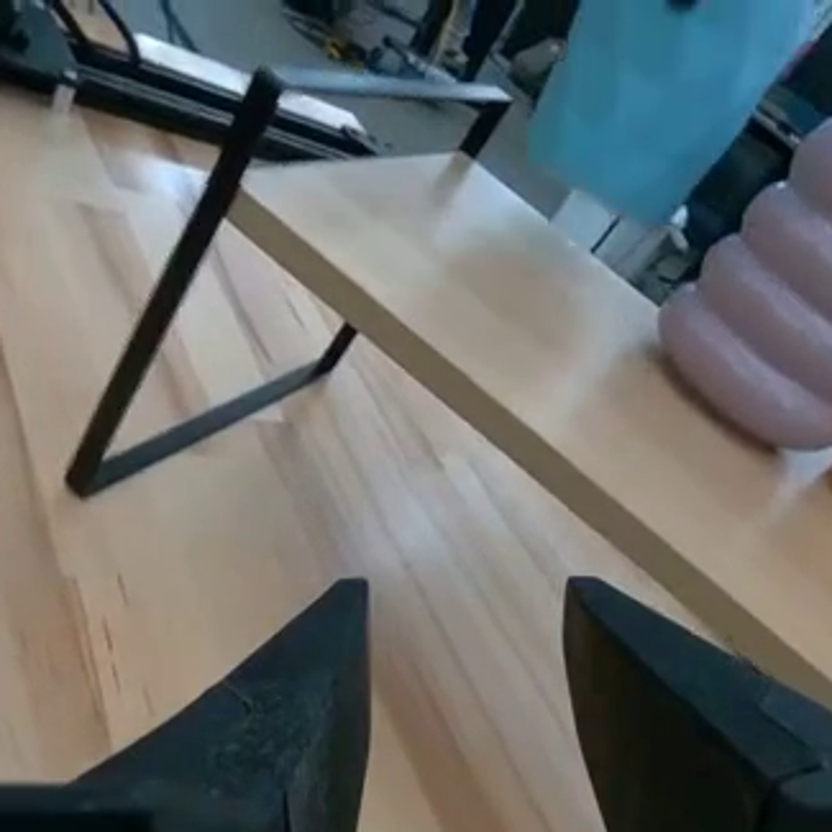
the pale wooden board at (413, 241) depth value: 0.295 m.
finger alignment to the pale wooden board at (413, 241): Left 0.005 m, up 0.027 m.
